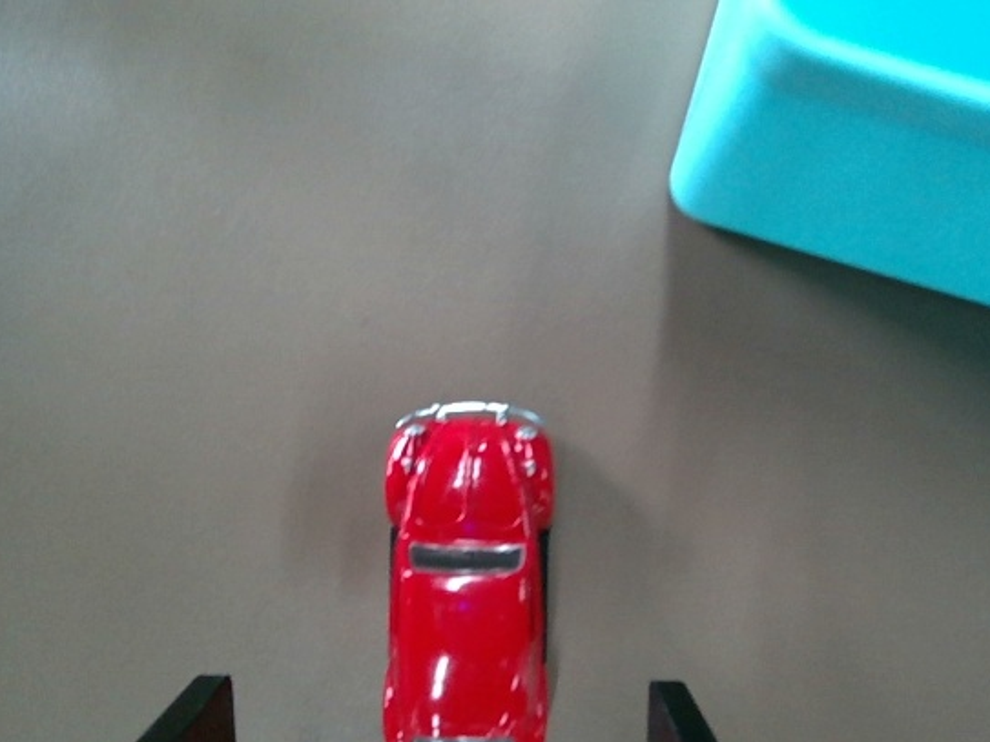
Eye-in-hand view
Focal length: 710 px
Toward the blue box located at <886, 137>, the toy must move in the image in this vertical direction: up.
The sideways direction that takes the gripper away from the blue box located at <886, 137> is left.
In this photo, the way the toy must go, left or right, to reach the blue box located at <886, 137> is right.
